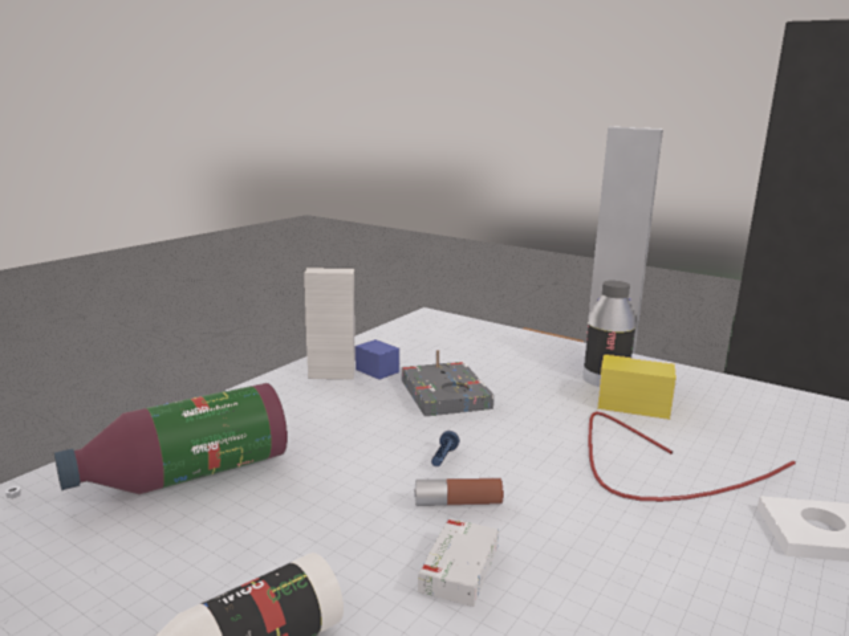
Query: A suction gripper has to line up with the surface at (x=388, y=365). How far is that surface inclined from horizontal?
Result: 90 deg.
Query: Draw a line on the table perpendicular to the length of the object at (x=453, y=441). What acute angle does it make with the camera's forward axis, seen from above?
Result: 72 deg.
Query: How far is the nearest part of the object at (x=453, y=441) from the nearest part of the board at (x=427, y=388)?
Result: 6.3cm.
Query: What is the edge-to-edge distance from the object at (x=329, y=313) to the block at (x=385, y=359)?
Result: 0.7cm.
